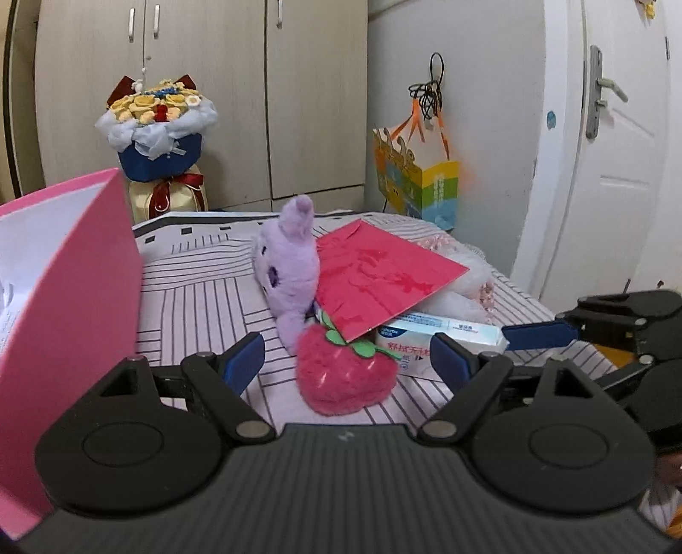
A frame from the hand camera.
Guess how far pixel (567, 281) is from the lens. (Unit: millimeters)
712 mm
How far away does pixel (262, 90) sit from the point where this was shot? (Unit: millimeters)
802 mm
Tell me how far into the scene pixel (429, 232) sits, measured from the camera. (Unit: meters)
0.415 m
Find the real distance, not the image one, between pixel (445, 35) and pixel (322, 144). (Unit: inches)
20.4 in
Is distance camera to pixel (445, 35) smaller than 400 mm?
no
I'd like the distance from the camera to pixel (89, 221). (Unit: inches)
5.8 in
